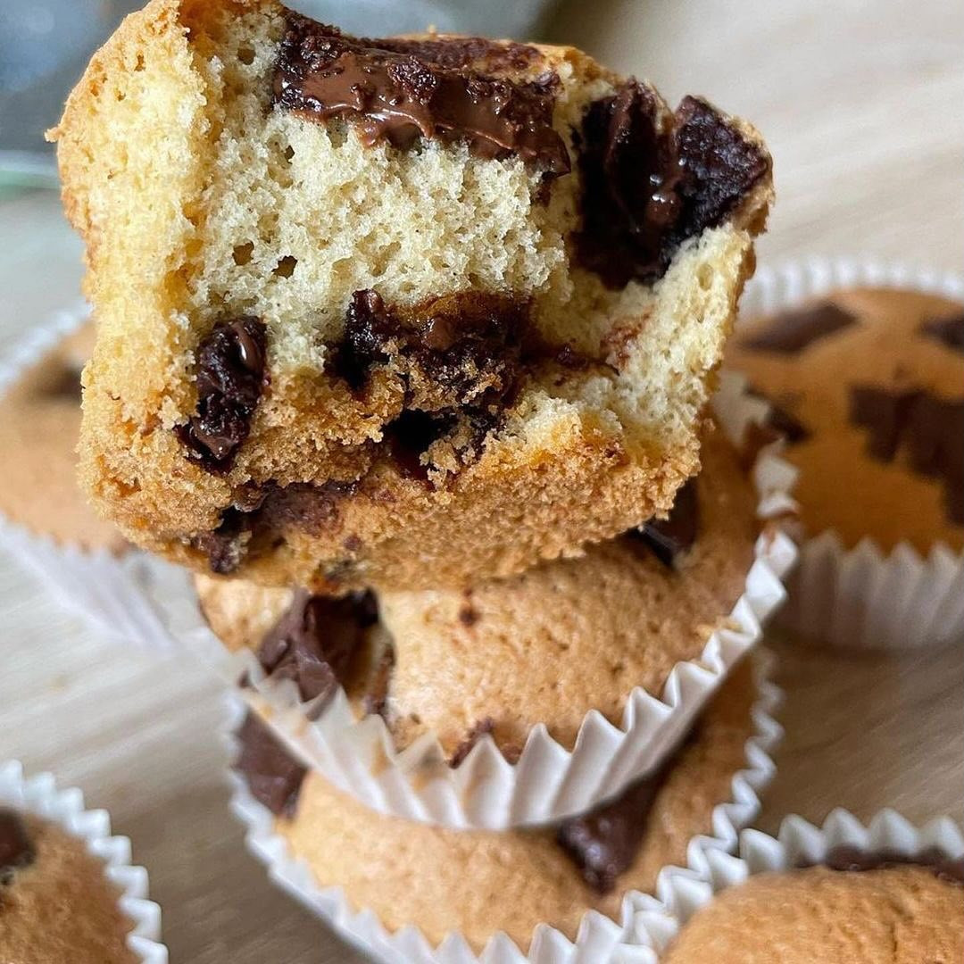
> Range to the chocolate chip muffin near (516, 627)? Measure in mm.
Maybe 179 millimeters.
> What's the depth of the white paper liner near (542, 758) in this frame? Measure in mm.
177 millimeters, roughly.
> Give the depth of the point at (547, 116) relative to the camera. Measure in mm.
162 millimeters, roughly.
> Is the point at (144, 529) or the point at (820, 779) the nearer one?
That's the point at (144, 529).
> Based on this photo, what's the distance between the white paper liner near (542, 758) and the chocolate chip muffin near (516, 627)? Measure in mm.
About 14 millimeters apart.
